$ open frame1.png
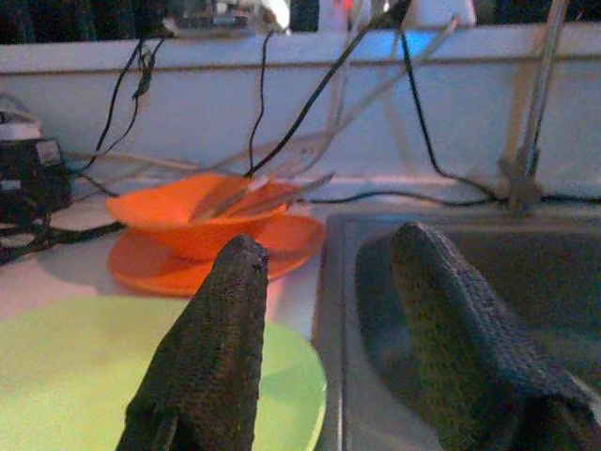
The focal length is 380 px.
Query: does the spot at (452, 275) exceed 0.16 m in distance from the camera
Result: No
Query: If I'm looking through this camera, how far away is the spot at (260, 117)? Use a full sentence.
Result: The spot at (260, 117) appears at a camera distance of 0.532 m.
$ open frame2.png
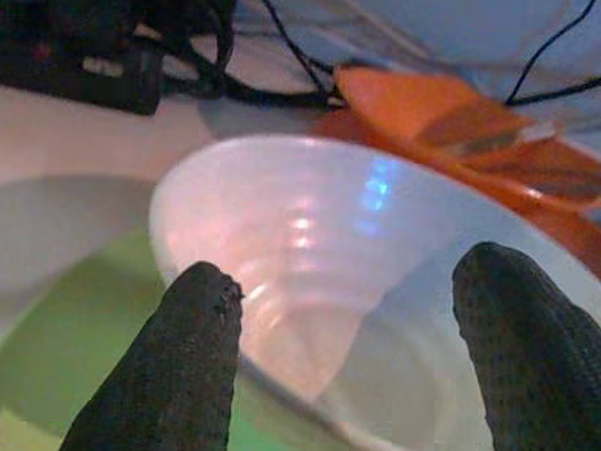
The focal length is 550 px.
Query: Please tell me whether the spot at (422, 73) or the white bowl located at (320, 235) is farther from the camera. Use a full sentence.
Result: In terms of distance to the camera, between the spot at (422, 73) and the white bowl located at (320, 235) the larger belongs to the spot at (422, 73).
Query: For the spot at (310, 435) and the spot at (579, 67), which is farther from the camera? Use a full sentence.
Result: Of the spot at (310, 435) and the spot at (579, 67), the more distant from the viewpoint is the spot at (579, 67).
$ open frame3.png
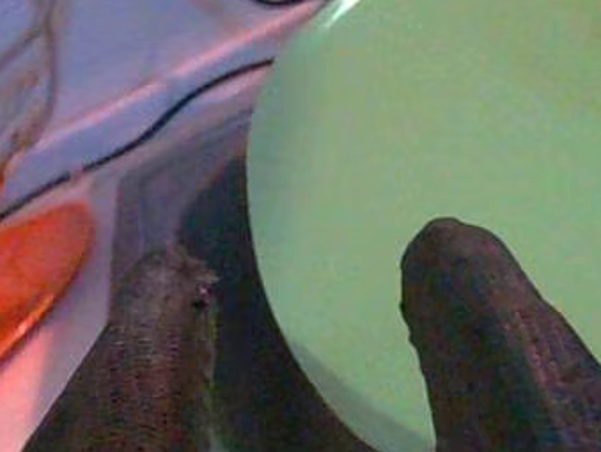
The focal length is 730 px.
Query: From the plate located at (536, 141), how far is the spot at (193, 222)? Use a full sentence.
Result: The plate located at (536, 141) and the spot at (193, 222) sit about 0.228 m from each other.
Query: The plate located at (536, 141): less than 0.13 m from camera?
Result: No
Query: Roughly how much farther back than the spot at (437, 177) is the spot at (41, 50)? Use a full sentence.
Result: The depth of the spot at (41, 50) minus the depth of the spot at (437, 177) comes out to 0.243 m.
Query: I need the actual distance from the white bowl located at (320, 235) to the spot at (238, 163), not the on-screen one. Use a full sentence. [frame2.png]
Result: The segment joining the white bowl located at (320, 235) and the spot at (238, 163) has a length of 0.046 m.
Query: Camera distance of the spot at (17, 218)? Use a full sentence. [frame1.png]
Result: The depth of the spot at (17, 218) is 0.475 m.
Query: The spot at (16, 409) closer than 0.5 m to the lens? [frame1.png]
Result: Yes
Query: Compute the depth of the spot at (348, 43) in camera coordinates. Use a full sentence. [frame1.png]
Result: The spot at (348, 43) is at a depth of 0.481 m.
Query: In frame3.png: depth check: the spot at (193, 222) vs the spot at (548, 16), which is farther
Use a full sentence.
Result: Of the spot at (193, 222) and the spot at (548, 16), the more distant from the viewpoint is the spot at (193, 222).
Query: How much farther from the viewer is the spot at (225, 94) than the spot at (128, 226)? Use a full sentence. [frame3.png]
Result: The distance from the camera to the spot at (225, 94) exceeds that to the spot at (128, 226) by 0.104 m.
